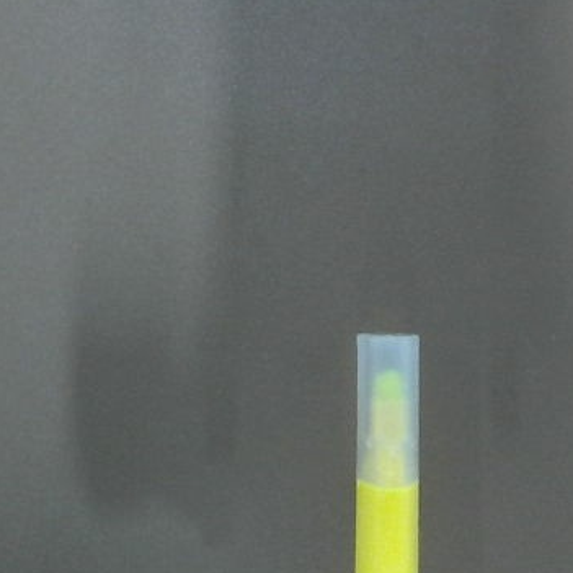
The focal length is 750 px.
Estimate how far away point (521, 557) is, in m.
0.196
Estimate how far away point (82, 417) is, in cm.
19.0
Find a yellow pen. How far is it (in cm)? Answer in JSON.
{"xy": [389, 358], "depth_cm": 18.9}
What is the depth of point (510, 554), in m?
0.196
